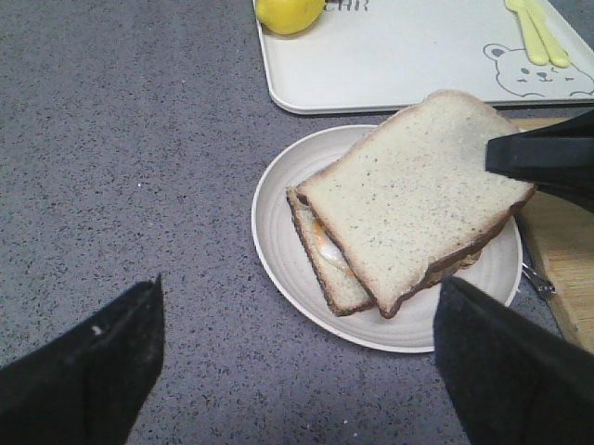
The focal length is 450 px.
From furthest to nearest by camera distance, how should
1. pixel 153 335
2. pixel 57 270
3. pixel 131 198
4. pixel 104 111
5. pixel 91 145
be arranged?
pixel 104 111, pixel 91 145, pixel 131 198, pixel 57 270, pixel 153 335

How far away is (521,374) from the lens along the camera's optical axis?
0.253ft

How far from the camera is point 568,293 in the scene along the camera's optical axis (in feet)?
1.071

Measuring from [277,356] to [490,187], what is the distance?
0.578 ft

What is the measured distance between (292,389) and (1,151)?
30.3cm

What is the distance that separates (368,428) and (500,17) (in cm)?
51.0

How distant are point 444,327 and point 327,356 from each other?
212mm

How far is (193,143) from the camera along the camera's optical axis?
0.401 m

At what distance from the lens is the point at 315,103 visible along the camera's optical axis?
44.3cm

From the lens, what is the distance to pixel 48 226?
338mm

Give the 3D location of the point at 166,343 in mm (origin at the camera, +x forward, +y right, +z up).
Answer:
(294, -84, -91)

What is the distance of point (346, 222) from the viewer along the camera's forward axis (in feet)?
1.022

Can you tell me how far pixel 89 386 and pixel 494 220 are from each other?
0.871 ft

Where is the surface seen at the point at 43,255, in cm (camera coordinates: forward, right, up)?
(32.4, -18.0, -3.8)

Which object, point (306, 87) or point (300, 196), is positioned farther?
point (306, 87)

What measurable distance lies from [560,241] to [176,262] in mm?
291

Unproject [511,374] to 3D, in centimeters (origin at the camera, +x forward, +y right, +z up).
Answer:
(7.9, 3.7, -3.0)

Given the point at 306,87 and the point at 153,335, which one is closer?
the point at 153,335

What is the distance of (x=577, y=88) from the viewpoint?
0.490m

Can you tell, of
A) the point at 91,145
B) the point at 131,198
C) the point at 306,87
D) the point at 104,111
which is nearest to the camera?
the point at 131,198

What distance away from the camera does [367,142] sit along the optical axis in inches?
13.14

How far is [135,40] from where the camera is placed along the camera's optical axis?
48.2 centimetres

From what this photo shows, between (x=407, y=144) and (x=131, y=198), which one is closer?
(x=407, y=144)
